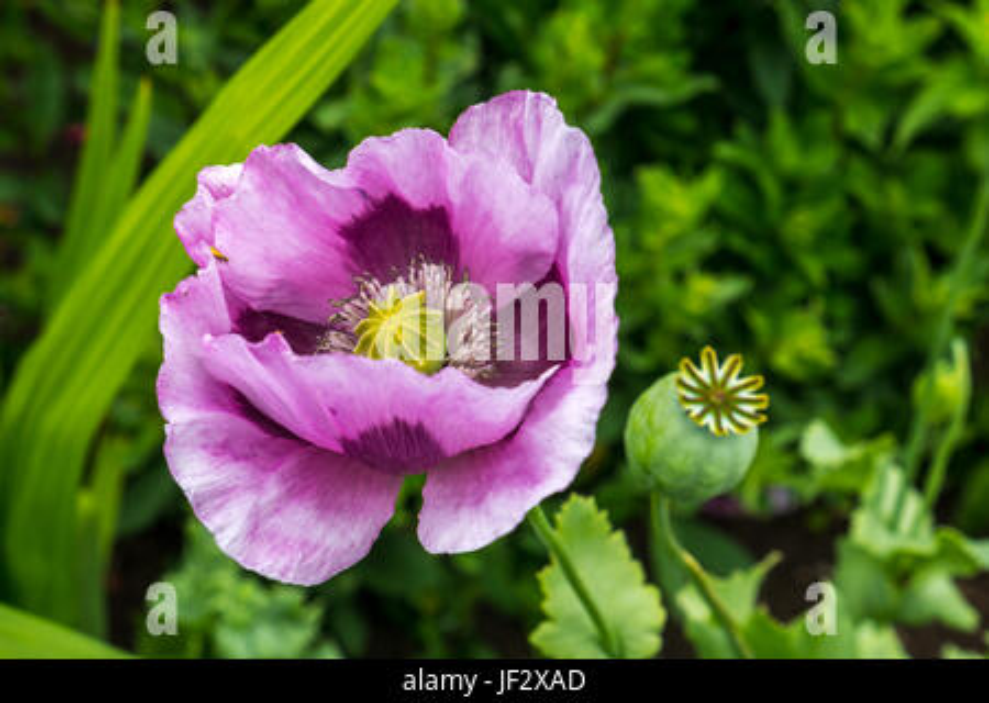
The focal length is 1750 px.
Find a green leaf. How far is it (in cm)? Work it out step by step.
Position in the image: (603, 587)
Edges: (574, 495), (605, 655)
Span in pixels = √((605 - 574)² + (655 - 495)²) = 163 px
Physical span ≈ 4.1 cm
Depth = focal length · physical span / span in pixels = 1750 · 4.1 / 163 = 44.0 cm
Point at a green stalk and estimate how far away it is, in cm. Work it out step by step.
Position in the image: (697, 576)
Edges: (651, 501), (750, 657)
Span in pixels = √((750 - 651)² + (657 - 501)²) = 185 px
Physical span ≈ 4.1 cm
Depth = focal length · physical span / span in pixels = 1750 · 4.1 / 185 = 38.8 cm
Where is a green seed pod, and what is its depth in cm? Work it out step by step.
Position in the image: (695, 429)
Edges: (649, 488), (739, 356)
Span in pixels = √((739 - 649)² + (488 - 356)²) = 160 px
Physical span ≈ 3.3 cm
Depth = focal length · physical span / span in pixels = 1750 · 3.3 / 160 = 36.1 cm
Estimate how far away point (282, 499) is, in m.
0.338
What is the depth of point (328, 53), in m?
0.393
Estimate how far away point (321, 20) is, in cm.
38.8
